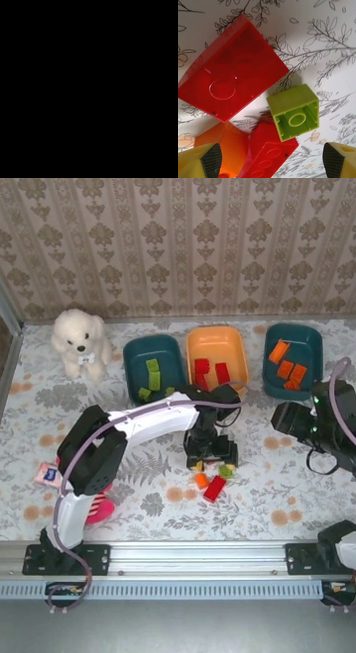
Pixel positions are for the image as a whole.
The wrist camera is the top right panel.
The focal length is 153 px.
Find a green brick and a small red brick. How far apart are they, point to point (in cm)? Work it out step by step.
Green brick: at (293, 113), depth ≈ 10.3 cm
Small red brick: at (267, 150), depth ≈ 11.8 cm
Offset in the image plane ≈ 3.5 cm
Depth offset = 11.8 − 10.3 = 1.5 cm
Straight-line distance = √(offset in the image plane² + depth offset²) = √(3.5² + 1.5²) = 3.8 cm
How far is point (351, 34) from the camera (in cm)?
10.3
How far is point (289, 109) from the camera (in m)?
0.096
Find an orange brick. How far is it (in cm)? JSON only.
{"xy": [227, 148], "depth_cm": 11.0}
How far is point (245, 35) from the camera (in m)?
0.062
